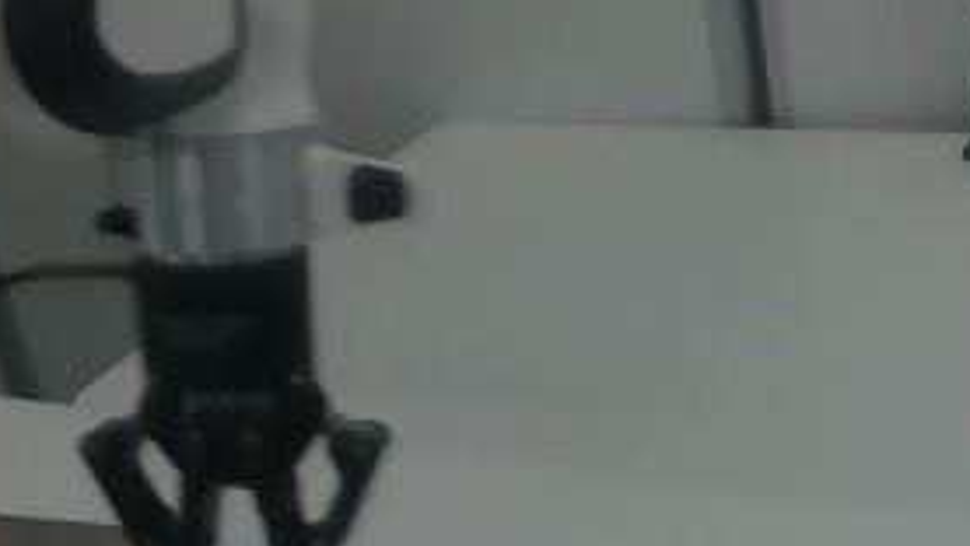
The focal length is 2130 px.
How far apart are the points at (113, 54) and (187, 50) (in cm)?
3.5
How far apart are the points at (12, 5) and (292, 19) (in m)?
0.142
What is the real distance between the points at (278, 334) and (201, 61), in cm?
13.0
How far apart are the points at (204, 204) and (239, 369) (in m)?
0.070
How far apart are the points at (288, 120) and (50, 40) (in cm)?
14.3
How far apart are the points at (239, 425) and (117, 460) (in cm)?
5.9
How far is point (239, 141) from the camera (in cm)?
84.5
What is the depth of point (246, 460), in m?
0.909
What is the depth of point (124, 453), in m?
0.931
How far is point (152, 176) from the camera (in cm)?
84.9
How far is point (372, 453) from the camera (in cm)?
90.6
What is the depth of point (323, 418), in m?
0.910
